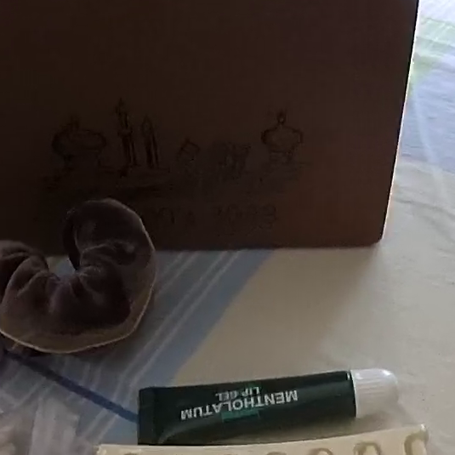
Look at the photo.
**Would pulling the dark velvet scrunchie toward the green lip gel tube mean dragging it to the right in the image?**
yes

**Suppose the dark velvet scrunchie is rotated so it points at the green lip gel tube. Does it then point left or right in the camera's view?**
right

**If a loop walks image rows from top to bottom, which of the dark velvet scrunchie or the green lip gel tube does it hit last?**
the green lip gel tube

